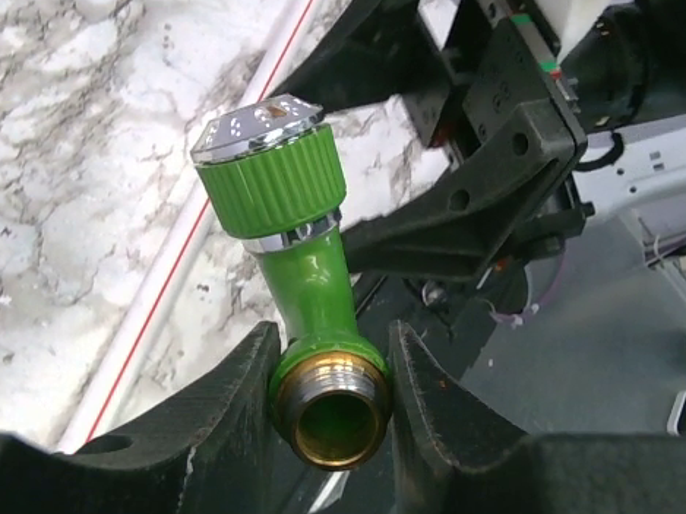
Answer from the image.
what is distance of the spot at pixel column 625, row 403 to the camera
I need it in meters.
0.681 m from the camera.

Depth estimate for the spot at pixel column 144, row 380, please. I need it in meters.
About 0.405 m from the camera.

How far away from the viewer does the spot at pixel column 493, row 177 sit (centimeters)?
The camera is 19.8 cm from the spot at pixel column 493, row 177.

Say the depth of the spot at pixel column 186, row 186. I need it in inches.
Its depth is about 18.2 in.

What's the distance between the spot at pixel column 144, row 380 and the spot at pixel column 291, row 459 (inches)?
That's roughly 5.1 in.

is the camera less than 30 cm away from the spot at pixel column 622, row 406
no

